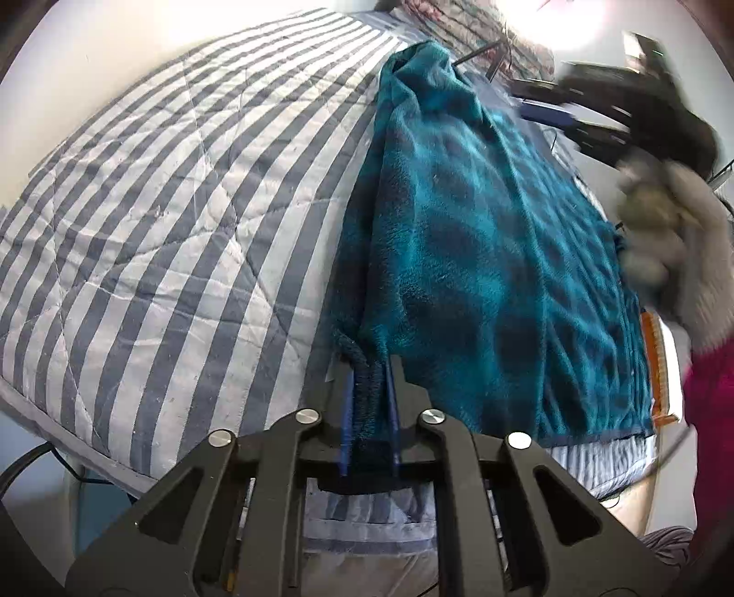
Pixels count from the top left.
[request] how far is the spot at x=579, y=263 from the striped bed at x=160, y=206 in real life
Use cm.
[reply] 41.9 cm
[request] Between the spot at x=223, y=408 and the teal garment at x=482, y=256, how far is it, in cm?
[reply] 17.0 cm
[request] I need to know which of the teal garment at x=482, y=256 and the striped bed at x=160, y=206 is farther from the camera.
[reply] the teal garment
[request] dist the spot at x=524, y=287 to the spot at x=410, y=92, in cm?
[reply] 21.0 cm
[request] Is the spot at x=427, y=86 nearer to the camera than the spot at x=236, y=179, or the other way round?
[reply] the spot at x=236, y=179
[request] Does the spot at x=223, y=408 sit beyond the 20 cm mark from the camera?
[reply] nope
